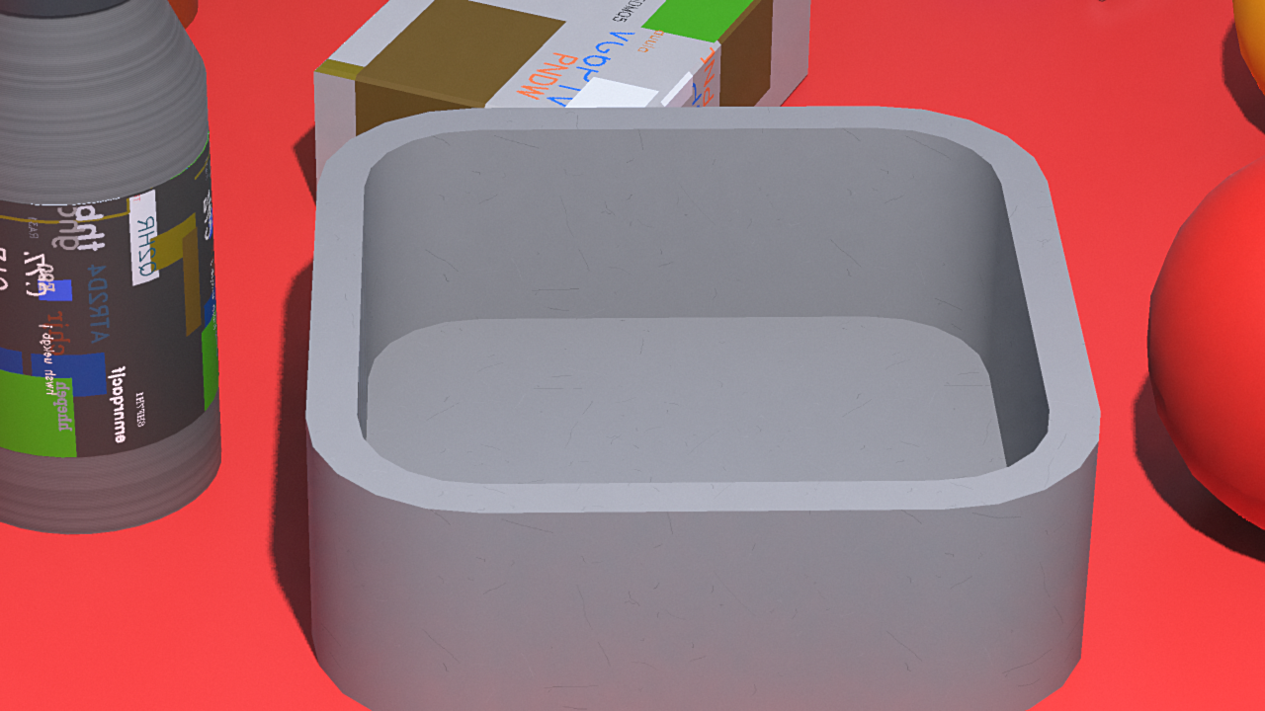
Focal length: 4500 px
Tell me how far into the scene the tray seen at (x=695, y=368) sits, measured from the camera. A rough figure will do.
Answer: 77 centimetres
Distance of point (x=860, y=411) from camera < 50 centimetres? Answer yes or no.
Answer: no
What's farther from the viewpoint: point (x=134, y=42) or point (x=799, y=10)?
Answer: point (x=799, y=10)
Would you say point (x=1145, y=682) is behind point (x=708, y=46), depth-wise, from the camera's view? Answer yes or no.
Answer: no
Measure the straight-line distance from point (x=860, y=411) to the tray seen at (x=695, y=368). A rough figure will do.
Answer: 3 centimetres
